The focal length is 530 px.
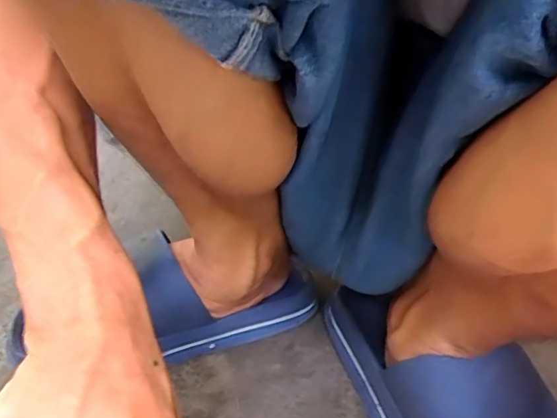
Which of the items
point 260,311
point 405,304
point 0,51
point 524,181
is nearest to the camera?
point 524,181

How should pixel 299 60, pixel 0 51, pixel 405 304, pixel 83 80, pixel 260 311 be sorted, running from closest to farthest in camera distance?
pixel 299 60 → pixel 83 80 → pixel 0 51 → pixel 405 304 → pixel 260 311

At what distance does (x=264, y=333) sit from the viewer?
474 millimetres

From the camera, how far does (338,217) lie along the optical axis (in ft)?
1.17

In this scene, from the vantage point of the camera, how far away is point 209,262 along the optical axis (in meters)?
0.41

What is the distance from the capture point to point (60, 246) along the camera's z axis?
0.24 meters

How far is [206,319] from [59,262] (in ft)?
0.72

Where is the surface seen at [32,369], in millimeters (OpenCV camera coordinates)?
(-115, 74, 227)

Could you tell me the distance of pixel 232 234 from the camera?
38.1 centimetres

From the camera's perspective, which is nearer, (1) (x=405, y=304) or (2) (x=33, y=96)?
(2) (x=33, y=96)

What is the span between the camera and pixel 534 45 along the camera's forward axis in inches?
6.63

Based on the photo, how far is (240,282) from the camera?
422 mm

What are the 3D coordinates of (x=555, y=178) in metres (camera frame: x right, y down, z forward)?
(0.079, -0.008, 0.170)

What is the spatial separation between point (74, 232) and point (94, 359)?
6.3 cm

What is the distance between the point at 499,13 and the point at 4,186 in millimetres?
220

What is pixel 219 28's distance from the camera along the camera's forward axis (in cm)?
18.0

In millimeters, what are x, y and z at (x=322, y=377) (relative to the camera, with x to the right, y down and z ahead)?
(37, 144, 449)

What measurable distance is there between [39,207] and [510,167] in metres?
0.20

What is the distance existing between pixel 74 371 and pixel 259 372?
0.24 metres

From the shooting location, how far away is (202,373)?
0.43 m

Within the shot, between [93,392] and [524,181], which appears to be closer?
[524,181]

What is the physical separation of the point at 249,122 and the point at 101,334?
0.380 ft

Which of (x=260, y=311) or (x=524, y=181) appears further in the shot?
(x=260, y=311)
